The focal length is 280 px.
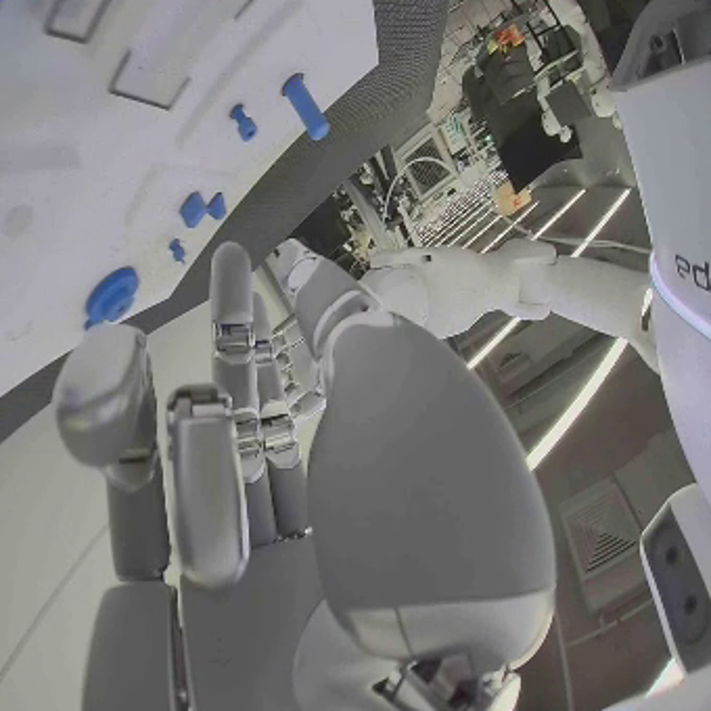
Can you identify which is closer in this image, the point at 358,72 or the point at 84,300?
the point at 84,300

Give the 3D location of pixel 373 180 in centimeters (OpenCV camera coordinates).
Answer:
(5.6, -39.3, 73.7)

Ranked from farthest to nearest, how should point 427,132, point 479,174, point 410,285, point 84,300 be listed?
1. point 479,174
2. point 427,132
3. point 410,285
4. point 84,300

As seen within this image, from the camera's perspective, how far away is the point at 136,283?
0.732 ft

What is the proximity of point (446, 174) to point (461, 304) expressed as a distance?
7.888 ft

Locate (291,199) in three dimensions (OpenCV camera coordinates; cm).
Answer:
(-10.6, -21.6, 44.8)

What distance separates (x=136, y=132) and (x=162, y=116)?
17mm

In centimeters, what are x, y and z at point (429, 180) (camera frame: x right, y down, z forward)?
(69.5, -127.0, 235.4)

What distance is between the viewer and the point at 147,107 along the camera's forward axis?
0.328ft

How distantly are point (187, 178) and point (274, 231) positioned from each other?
352 millimetres

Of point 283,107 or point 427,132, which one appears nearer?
point 283,107

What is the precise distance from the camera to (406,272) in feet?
1.221

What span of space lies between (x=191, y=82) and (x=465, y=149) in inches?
136.04

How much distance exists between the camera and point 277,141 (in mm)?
245

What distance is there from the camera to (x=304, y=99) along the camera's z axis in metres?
0.180

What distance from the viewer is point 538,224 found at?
316.6 cm

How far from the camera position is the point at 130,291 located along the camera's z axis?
0.217m

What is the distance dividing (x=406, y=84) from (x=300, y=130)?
0.194 m

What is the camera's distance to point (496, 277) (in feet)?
1.398

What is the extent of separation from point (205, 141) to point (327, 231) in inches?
66.18

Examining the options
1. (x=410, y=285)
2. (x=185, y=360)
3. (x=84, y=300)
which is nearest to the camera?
(x=84, y=300)

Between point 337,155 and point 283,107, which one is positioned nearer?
point 283,107

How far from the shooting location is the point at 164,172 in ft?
0.509
